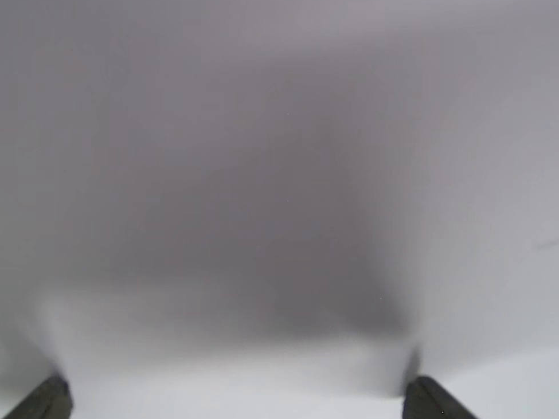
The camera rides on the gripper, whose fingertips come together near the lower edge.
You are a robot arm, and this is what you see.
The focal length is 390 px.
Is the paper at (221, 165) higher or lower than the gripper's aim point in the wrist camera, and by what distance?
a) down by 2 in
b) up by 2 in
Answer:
b
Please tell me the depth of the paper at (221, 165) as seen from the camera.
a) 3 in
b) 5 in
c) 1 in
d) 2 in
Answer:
a
